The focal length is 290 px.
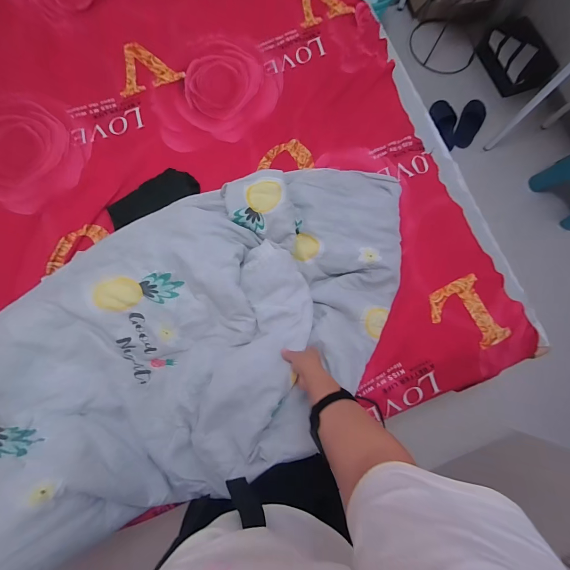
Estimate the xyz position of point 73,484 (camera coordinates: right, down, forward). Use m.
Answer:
(-0.374, 0.353, 0.519)

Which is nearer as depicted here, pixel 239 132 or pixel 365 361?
pixel 365 361

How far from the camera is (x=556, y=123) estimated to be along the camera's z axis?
1365 mm

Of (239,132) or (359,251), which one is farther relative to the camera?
(239,132)

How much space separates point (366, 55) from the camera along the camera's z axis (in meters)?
0.88

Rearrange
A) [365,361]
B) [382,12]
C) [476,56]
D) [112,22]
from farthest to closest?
1. [476,56]
2. [382,12]
3. [112,22]
4. [365,361]

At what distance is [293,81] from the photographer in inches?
34.48

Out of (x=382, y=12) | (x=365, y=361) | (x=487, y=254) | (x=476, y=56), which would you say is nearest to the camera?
(x=365, y=361)

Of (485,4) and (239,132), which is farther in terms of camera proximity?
(485,4)

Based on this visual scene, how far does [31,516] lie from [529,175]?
1.94 m

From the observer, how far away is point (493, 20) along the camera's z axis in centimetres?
139.0

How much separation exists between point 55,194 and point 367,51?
99.1 centimetres

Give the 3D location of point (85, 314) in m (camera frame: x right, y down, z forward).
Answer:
(-0.406, 0.061, 0.596)

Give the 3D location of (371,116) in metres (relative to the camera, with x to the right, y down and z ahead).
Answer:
(0.253, -0.491, 0.855)

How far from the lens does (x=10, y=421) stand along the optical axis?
1.788 feet

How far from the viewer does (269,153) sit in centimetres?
82.8

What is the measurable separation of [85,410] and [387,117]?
3.475 feet

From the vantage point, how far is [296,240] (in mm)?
731

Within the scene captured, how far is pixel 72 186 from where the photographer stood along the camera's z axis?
80.1 cm

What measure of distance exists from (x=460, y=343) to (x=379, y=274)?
26.9cm

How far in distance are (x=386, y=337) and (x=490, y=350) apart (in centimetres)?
25.9

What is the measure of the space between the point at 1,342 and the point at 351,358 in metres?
0.73

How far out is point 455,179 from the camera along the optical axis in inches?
33.94
